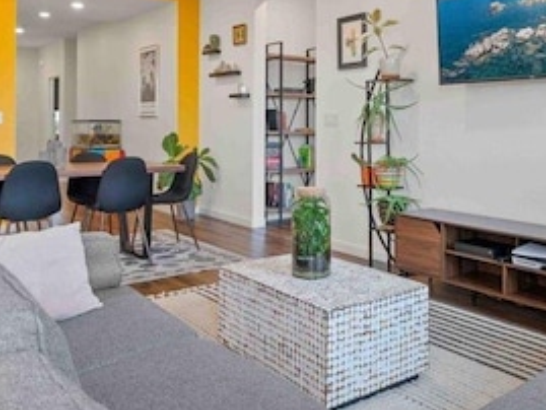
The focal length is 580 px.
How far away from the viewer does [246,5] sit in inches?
238

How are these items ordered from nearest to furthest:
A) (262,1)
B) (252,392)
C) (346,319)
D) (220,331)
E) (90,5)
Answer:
(252,392) < (346,319) < (220,331) < (262,1) < (90,5)

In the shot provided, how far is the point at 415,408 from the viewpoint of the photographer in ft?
7.47

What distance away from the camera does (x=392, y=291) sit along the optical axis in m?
2.33

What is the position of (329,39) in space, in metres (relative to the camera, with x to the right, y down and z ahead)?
(0.50, -1.44, 4.87)

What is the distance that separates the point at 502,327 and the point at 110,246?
6.65 feet

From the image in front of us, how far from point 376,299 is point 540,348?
1107mm

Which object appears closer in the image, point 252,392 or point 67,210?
point 252,392

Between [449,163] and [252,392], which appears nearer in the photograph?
[252,392]

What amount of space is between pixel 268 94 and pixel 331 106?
146cm

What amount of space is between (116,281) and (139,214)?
13.6 ft

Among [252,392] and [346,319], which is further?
[346,319]

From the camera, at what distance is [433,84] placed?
158 inches

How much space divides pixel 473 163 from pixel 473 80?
57 centimetres

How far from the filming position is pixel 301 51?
6782 mm

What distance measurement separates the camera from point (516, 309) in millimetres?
3384

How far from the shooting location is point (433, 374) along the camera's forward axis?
8.37ft

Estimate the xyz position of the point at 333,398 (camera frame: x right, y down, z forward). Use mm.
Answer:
(237, 704, 2236)

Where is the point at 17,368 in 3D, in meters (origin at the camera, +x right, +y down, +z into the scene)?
(-0.35, 0.22, 0.87)

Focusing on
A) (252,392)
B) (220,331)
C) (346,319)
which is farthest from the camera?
(220,331)

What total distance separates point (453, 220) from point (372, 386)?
150 centimetres

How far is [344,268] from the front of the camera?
8.68 feet

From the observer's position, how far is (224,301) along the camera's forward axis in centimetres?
273
